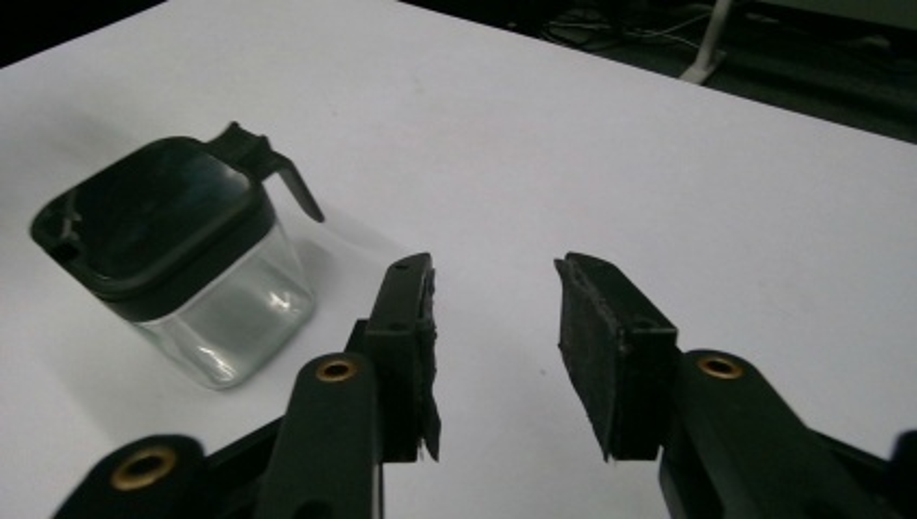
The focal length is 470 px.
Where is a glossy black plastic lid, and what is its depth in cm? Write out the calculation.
Pixel: (156, 221)
Edges: (76, 277), (278, 155)
Size in the image = √((278 - 76)² + (277 - 155)²) = 236 px
True size ≈ 9.6 cm
Distance from the camera = focal length × true size / size in the image = 470 × 9.6 / 236 = 19.1 cm
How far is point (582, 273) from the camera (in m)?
0.09
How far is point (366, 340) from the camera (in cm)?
7.3
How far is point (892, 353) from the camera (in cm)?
23.3
